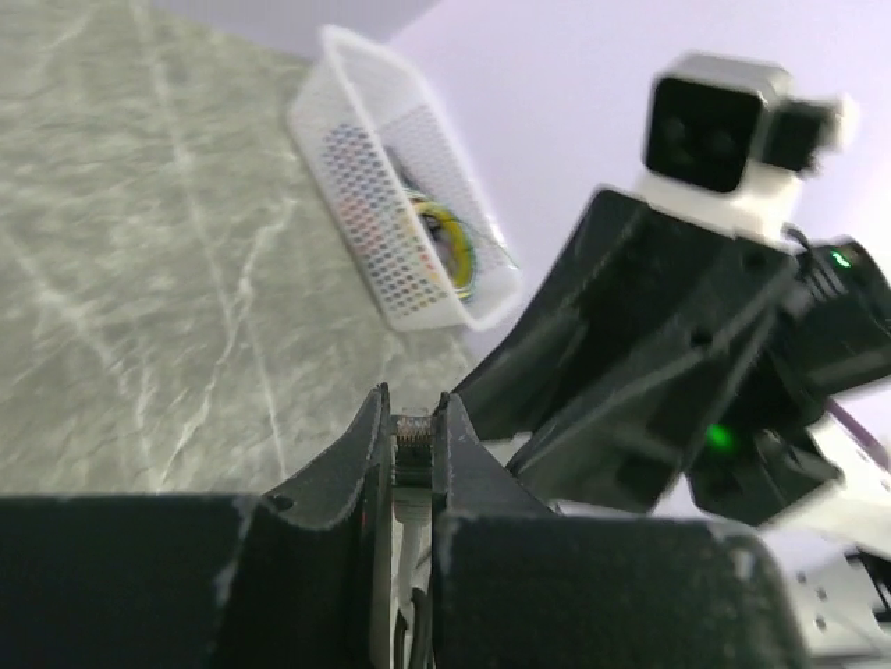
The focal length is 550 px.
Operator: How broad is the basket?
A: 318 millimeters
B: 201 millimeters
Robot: A
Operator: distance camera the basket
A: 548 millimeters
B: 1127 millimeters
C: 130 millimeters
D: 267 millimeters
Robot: A
